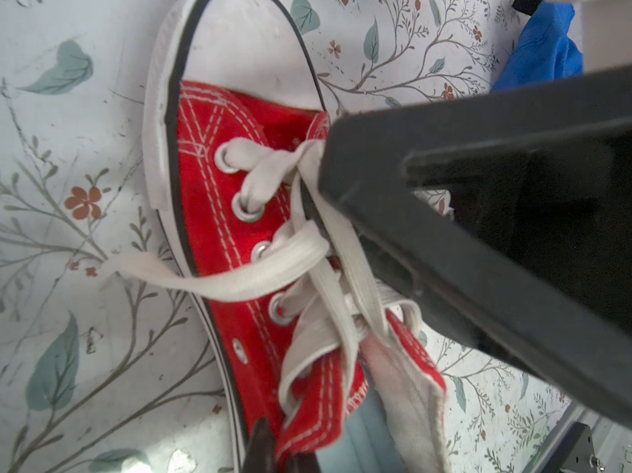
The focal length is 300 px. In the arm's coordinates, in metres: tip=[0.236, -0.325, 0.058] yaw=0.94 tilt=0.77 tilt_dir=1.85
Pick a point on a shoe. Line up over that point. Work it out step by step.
Shoe: pixel (213, 218)
Going straight down, the gripper lands at: (235, 393)
Offset right in the image ≈ -0.023 m
Offset up in the image ≈ 0.062 m
Image right, in the arm's axes = (cos(yaw), sin(yaw)) = (cos(0.94), sin(0.94)) = (0.590, 0.808)
Image up, in the arm's axes = (-sin(yaw), cos(yaw)) = (-0.808, 0.590)
Move = offset right × image right + offset up × image up = -0.023 × (0.590, 0.808) + 0.062 × (-0.808, 0.590) = (-0.064, 0.018) m
New position = tip + move = (0.236, -0.325) + (-0.064, 0.018) = (0.172, -0.307) m
Length of the move = √((-0.064)² + 0.018²) = 0.066 m
Lined up already (within 0.02 m)? 0.066 ≥ 0.02, so no
